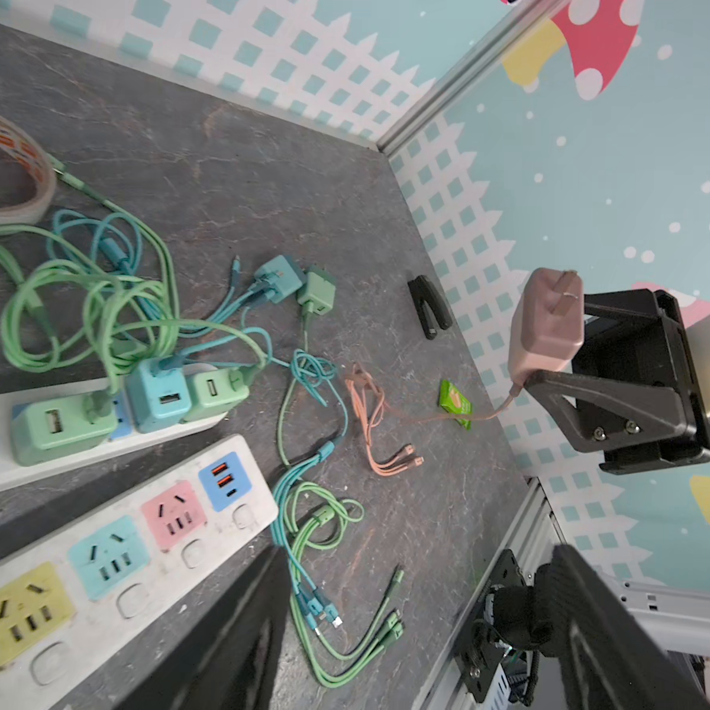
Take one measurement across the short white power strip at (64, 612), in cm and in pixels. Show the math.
Real size ≈ 7.6 cm
Opposite edges: (28, 547), (95, 669)
Size in the image = sqrt((95 - 28)^2 + (669 - 547)^2) = 139 px
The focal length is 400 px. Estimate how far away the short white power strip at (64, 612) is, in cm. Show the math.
Depth = focal length * real size / size in the image = 400 * 7.6 / 139 = 21.9 cm
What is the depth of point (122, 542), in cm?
25.7
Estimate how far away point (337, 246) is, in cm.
58.9
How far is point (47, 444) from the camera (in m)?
0.214
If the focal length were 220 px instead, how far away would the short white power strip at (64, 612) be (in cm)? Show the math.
Depth = focal length * real size / size in the image = 220 * 7.6 / 139 = 12.0 cm
